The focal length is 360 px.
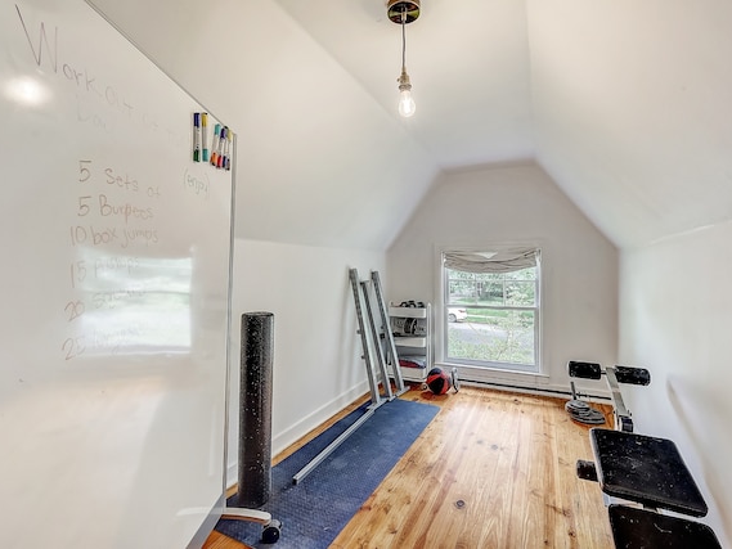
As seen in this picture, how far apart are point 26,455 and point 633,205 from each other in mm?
2634

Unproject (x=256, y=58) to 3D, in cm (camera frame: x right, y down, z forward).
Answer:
(-48, -95, 159)

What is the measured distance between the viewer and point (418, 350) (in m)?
4.28

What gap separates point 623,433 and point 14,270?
2.03 metres

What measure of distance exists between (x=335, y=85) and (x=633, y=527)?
225cm

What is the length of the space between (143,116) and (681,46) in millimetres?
1412

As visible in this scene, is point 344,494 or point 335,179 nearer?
point 344,494

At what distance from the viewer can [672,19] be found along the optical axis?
0.83 m

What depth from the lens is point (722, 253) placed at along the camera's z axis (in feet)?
4.03

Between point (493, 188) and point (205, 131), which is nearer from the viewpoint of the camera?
point (205, 131)

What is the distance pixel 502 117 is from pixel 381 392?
2898 millimetres

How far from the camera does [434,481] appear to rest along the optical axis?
7.44 feet

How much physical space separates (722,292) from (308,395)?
2627 mm

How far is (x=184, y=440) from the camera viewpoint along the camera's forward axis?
124cm

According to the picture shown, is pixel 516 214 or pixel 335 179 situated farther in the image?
pixel 516 214

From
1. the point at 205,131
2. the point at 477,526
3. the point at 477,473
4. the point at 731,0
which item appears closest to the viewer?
the point at 731,0

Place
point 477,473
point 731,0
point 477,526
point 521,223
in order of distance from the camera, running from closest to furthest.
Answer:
point 731,0 → point 477,526 → point 477,473 → point 521,223

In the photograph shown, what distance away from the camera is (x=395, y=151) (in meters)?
2.99

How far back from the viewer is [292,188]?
239 cm

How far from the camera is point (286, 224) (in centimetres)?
259

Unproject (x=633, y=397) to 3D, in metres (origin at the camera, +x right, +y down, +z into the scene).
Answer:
(2.06, 0.95, 2.72)

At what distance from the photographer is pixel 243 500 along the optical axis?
199cm

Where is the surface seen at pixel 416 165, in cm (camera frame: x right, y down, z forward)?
(49, -105, 343)
